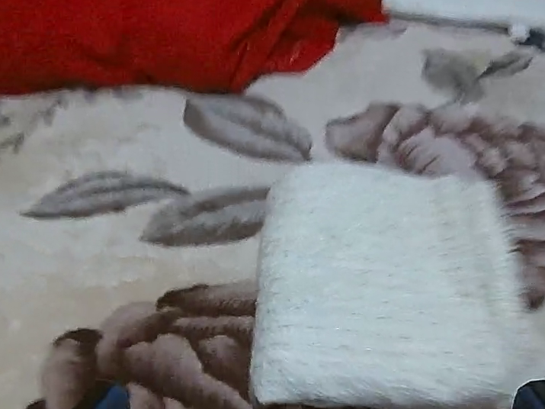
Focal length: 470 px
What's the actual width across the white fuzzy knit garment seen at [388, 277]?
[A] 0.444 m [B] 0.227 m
[B] 0.227 m

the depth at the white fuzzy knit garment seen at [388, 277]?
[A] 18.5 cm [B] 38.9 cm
[B] 38.9 cm

